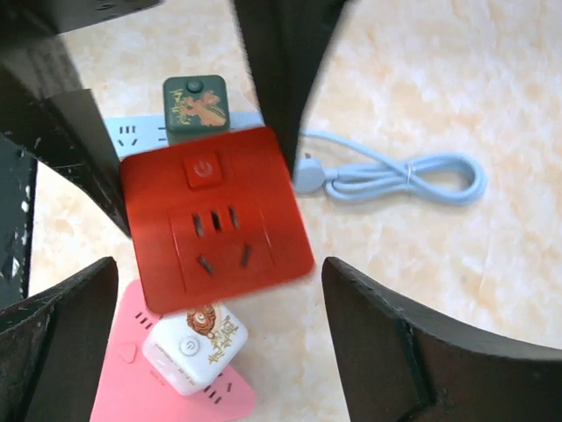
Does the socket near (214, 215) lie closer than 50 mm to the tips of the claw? Yep.
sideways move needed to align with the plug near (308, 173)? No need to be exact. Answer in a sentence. To line the gripper up with the plug near (308, 173), it needs to move 8 cm right.
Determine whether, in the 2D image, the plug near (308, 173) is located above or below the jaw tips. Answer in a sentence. In the 2D image, the plug near (308, 173) is above the jaw tips.
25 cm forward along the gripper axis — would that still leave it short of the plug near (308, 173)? Nope.
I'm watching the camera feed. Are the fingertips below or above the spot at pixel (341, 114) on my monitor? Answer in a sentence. The fingertips appear below the spot at pixel (341, 114) in the shot.
